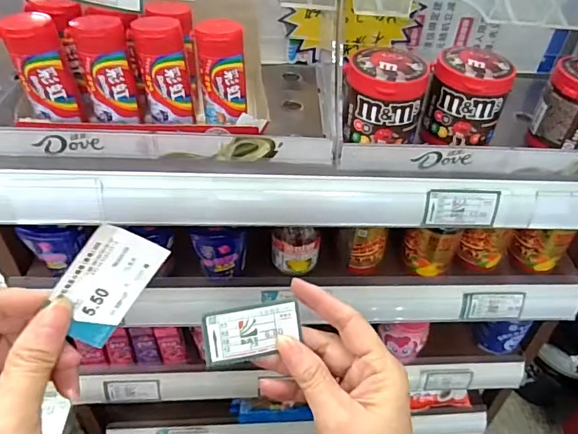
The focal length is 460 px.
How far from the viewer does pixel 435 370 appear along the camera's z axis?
618 mm

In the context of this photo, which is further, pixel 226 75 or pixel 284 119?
pixel 284 119

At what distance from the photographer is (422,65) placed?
349mm

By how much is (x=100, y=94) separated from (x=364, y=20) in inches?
10.84

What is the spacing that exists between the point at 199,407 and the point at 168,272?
1.033 feet

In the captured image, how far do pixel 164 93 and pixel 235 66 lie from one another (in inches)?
2.28

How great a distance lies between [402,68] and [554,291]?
0.32m

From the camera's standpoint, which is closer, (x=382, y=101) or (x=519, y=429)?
(x=382, y=101)

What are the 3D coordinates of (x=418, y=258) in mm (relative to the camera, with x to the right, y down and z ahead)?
(134, 42, 466)

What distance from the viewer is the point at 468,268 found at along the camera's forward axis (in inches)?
19.56

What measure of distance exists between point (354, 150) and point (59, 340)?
23.7 centimetres

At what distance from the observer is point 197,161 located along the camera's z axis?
1.239 ft

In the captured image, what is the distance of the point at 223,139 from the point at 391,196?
5.76 inches

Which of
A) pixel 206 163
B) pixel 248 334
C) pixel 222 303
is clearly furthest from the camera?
pixel 222 303

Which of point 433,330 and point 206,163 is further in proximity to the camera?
point 433,330

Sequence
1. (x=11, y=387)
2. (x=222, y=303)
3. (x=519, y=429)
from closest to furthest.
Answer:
(x=11, y=387), (x=222, y=303), (x=519, y=429)

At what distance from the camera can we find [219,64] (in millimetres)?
348

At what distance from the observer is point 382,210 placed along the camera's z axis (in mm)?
393

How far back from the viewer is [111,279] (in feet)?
0.88

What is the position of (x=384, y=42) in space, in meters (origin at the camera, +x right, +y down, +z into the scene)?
(0.104, -0.191, 0.487)

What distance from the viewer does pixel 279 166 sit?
38.3 cm

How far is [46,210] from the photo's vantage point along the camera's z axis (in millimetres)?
367

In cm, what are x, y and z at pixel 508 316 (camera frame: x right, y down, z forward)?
(24.3, 10.9, 49.7)
